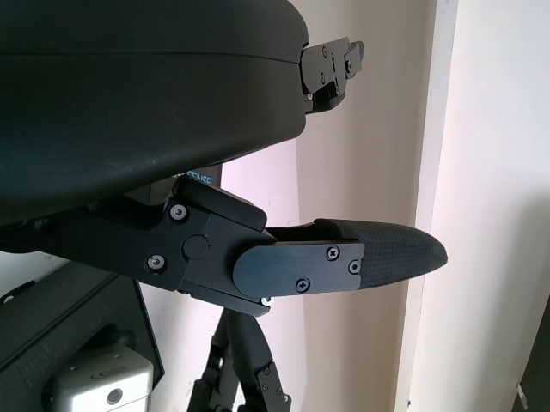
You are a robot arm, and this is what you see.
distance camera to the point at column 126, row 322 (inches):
5.8
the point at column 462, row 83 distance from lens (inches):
15.7
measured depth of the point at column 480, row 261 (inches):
18.1
